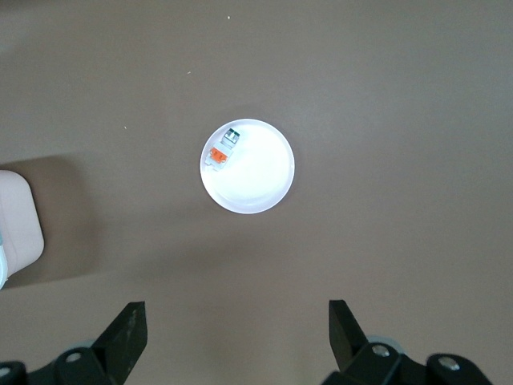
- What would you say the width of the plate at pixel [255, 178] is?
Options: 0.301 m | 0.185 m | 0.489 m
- 0.185 m
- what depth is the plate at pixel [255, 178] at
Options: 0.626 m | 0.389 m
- 0.626 m
